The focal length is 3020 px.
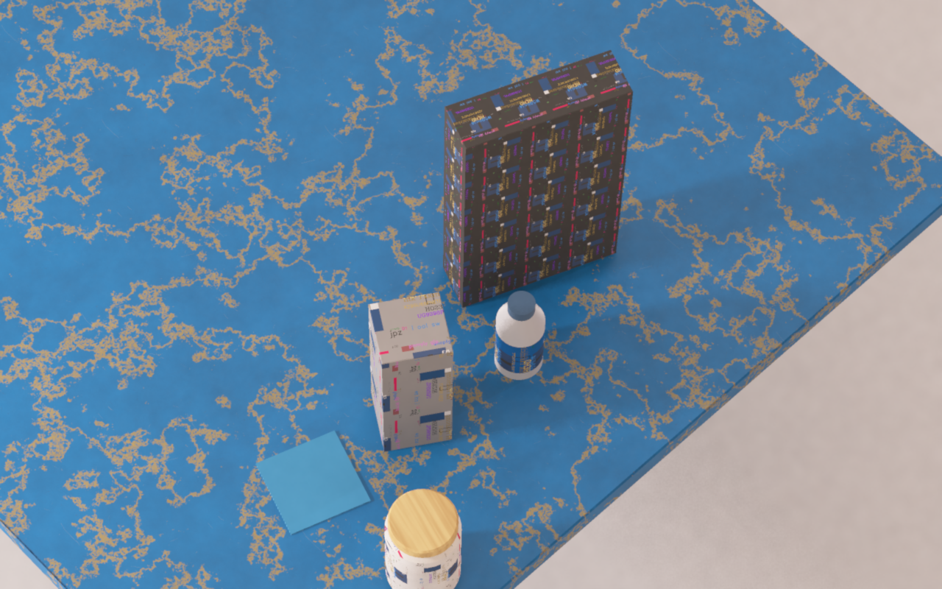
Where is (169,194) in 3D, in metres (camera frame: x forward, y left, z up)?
(3.433, 0.342, 0.113)

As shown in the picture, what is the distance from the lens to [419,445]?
10.753 feet

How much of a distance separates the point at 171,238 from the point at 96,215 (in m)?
0.091

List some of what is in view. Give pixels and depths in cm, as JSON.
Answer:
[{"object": "jar", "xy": [422, 542], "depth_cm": 308.4}, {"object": "tile", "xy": [313, 482], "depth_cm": 325.1}]

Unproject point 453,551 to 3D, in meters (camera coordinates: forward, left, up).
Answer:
(3.106, 0.018, -0.264)

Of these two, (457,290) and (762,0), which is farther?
(762,0)

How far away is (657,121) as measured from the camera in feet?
11.454

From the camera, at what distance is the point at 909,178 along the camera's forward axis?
11.341 feet

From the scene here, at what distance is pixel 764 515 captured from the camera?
399.2cm

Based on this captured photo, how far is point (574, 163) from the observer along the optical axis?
319.6cm

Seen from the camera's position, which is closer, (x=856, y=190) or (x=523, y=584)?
(x=856, y=190)

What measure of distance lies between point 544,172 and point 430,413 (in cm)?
28.4

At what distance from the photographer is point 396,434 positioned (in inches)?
127.72

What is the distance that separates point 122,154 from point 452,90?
1.275ft

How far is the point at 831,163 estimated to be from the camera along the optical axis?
3465 mm

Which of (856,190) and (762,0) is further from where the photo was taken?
(762,0)

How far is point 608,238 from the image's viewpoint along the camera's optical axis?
3.366 m

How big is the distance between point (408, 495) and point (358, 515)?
140mm
